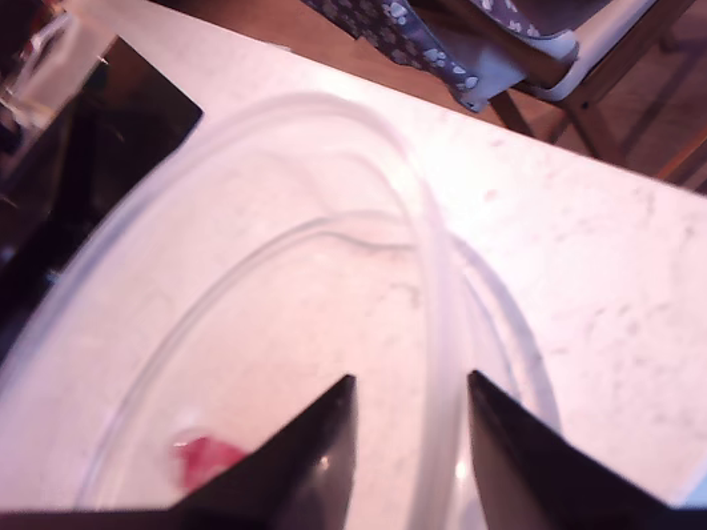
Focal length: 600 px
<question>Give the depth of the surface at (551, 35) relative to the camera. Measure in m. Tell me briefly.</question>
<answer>From where the picture was taken, the surface at (551, 35) is about 0.797 meters away.</answer>
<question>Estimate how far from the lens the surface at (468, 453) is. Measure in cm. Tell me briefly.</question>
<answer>The depth of the surface at (468, 453) is 16.8 centimeters.</answer>
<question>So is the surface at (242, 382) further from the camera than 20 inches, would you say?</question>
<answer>No</answer>
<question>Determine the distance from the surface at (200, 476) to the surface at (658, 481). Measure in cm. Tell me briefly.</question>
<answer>The 3D distance between the surface at (200, 476) and the surface at (658, 481) comes to 17.9 centimeters.</answer>
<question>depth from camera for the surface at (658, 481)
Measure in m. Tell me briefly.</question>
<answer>From where the picture was taken, the surface at (658, 481) is about 0.131 meters away.</answer>
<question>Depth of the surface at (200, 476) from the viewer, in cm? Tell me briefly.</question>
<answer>Along the camera's viewing axis, the surface at (200, 476) is 24.9 centimeters out.</answer>
